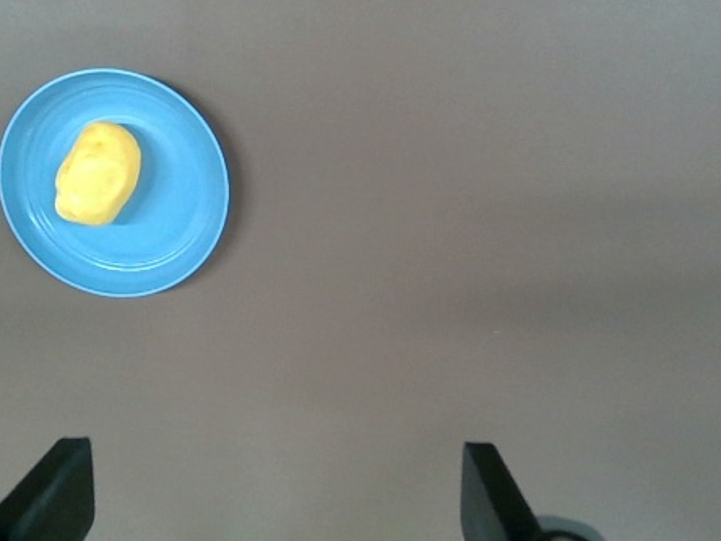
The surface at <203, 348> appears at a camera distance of 23.3 inches.
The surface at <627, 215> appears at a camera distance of 22.3 inches.
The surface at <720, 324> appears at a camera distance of 23.6 inches.
